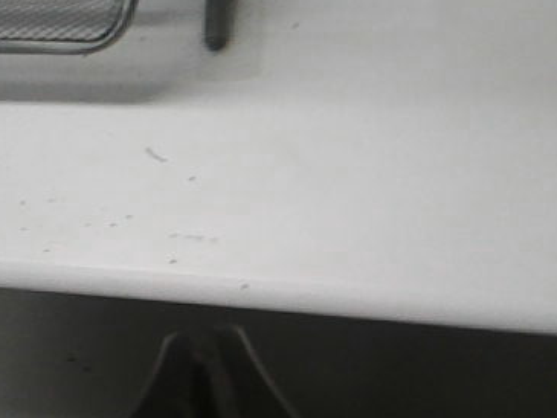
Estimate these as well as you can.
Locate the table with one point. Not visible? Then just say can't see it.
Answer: (x=446, y=174)
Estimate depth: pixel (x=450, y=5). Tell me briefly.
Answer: The depth is 331 mm.
